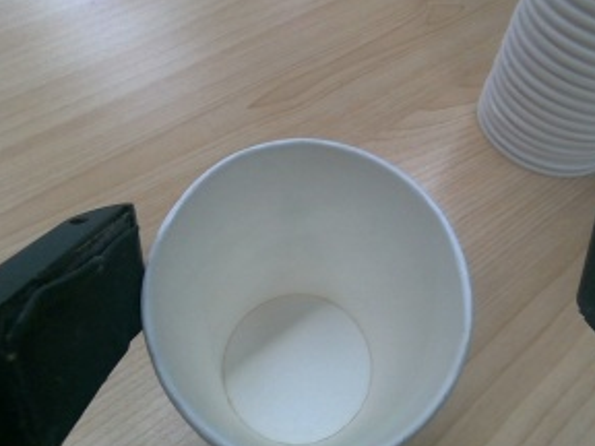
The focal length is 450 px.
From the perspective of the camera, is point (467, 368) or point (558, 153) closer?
point (467, 368)

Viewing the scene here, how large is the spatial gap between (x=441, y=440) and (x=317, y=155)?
108mm

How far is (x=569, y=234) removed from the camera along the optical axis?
0.188 m

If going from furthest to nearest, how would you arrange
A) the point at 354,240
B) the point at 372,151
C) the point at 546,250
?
1. the point at 372,151
2. the point at 546,250
3. the point at 354,240

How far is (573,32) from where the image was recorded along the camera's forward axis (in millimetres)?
153

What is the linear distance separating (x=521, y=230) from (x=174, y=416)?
158 mm

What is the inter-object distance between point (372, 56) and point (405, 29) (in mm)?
33

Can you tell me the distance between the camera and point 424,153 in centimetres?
21.4

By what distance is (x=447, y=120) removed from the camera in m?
0.225

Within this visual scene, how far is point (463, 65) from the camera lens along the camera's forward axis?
0.809ft

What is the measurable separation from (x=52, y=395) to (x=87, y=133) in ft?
0.615

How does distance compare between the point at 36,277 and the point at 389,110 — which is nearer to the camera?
the point at 36,277

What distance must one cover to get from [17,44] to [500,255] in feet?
0.920

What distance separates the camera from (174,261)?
0.386 ft

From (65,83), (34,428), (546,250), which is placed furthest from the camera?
(65,83)

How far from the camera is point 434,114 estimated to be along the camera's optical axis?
227 mm

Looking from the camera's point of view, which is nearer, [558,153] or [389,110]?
[558,153]

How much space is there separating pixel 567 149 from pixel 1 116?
27.3cm

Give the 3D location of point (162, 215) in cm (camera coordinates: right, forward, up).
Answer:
(-5.9, 20.0, 0.3)

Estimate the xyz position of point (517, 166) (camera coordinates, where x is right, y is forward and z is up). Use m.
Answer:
(0.107, 0.209, 0.028)

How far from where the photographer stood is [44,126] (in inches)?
9.07

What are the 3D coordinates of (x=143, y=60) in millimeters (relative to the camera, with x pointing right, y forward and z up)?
(-84, 253, 89)

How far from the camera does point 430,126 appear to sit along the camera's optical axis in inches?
8.77
